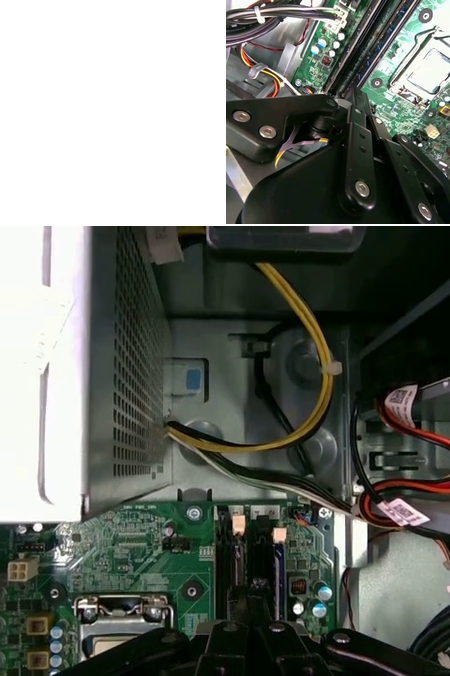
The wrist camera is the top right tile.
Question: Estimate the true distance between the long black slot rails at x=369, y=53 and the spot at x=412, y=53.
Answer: 4.2 cm.

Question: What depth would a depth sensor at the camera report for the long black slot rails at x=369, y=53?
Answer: 17.7 cm.

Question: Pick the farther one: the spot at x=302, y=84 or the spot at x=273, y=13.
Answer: The spot at x=302, y=84.

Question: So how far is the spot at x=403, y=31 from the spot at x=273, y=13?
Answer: 11.5 cm.

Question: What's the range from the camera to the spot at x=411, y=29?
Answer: 16.7 cm.

